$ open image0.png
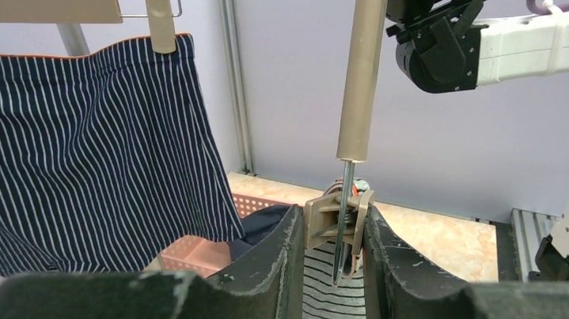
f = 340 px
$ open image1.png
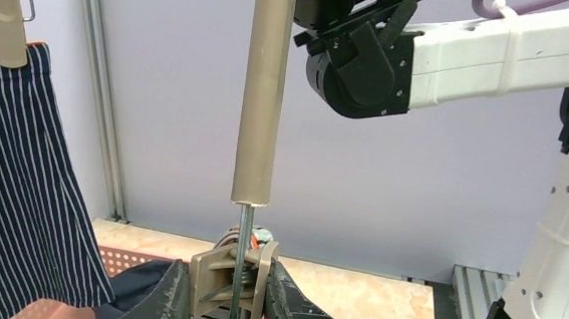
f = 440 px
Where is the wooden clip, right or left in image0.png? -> left
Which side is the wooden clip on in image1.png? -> left
